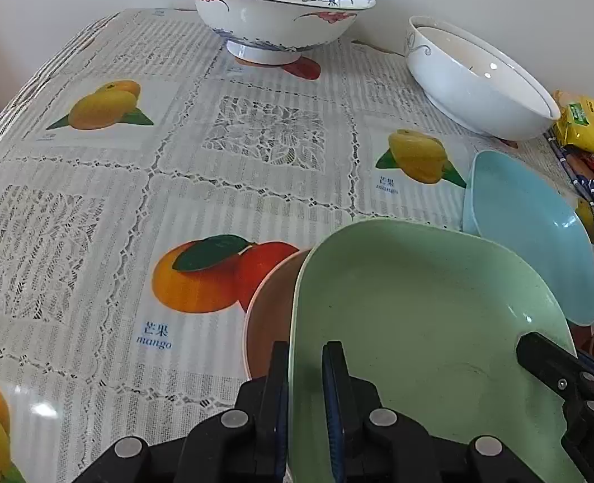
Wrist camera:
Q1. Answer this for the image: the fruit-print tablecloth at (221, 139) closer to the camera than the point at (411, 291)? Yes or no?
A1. No.

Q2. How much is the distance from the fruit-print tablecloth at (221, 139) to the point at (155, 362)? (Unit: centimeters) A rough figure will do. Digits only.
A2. 15

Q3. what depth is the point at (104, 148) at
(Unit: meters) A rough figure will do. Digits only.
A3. 0.20

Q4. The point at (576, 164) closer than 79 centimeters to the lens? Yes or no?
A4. Yes.

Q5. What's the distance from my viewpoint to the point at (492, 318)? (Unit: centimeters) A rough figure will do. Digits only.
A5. 15

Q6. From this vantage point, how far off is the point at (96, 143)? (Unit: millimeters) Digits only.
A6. 199

